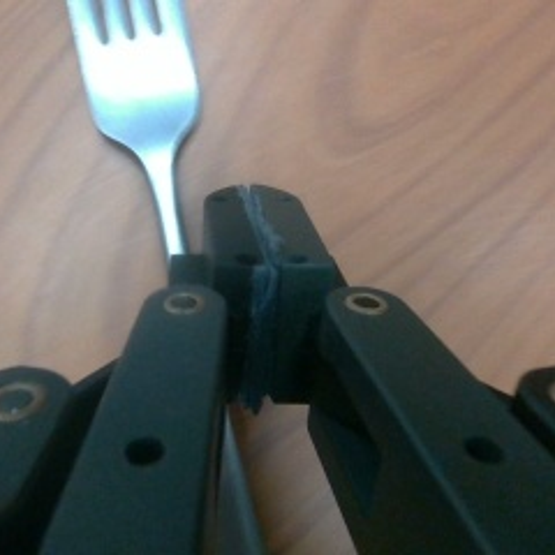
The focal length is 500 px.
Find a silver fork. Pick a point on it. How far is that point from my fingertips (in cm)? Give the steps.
Where the fingertips would meet: pixel (235, 256), depth ≈ 10.8 cm
Silver fork: pixel (128, 31), depth ≈ 10.8 cm
Ahead = object depth − fingertip depth = 10.8 − 10.8 = 0.0 cm
Right of the fingertips ≈ -2.3 cm
Down from the fingertips ≈ -4.9 cm
Straight-line distance = √(ahead² + right² + down²) = √(0.0² + (-2.3)² + (-4.9)²) = 5.4 cm
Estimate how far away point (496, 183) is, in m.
0.116
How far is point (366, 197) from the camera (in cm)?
11.3
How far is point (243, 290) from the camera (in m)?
0.085
